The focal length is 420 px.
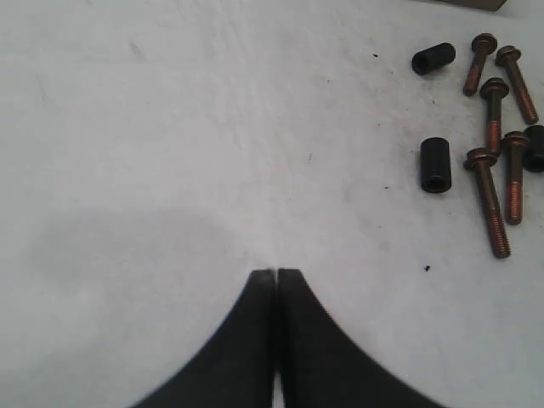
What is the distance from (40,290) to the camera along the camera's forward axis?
16.9cm

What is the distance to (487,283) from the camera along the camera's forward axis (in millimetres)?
245

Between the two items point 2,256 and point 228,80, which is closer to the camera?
point 2,256

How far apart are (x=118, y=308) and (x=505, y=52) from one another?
35.8 centimetres

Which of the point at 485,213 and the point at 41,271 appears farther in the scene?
the point at 485,213

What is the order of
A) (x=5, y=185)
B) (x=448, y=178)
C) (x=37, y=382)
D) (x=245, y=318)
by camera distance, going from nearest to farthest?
(x=245, y=318), (x=37, y=382), (x=5, y=185), (x=448, y=178)

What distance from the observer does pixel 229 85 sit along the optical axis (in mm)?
257

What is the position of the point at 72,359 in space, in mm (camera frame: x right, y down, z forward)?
(-76, 66, 160)

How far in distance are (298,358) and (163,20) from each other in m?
0.245

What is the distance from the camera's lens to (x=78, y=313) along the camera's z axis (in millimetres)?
169

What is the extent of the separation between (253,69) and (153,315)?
165 millimetres

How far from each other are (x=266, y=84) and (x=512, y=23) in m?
0.304

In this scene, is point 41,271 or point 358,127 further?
point 358,127

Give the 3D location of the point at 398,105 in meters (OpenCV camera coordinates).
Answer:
(0.089, -0.057, 0.300)

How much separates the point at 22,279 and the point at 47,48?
0.128m

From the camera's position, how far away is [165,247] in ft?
0.634

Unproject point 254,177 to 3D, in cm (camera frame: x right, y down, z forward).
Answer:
(-1.0, -0.5, 22.9)

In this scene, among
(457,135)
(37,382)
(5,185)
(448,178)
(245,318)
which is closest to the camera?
(245,318)

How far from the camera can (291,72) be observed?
28.1cm

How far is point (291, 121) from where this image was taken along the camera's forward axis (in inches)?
10.21

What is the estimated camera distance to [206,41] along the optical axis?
26.9 centimetres

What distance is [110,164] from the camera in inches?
8.09

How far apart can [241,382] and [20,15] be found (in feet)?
0.809
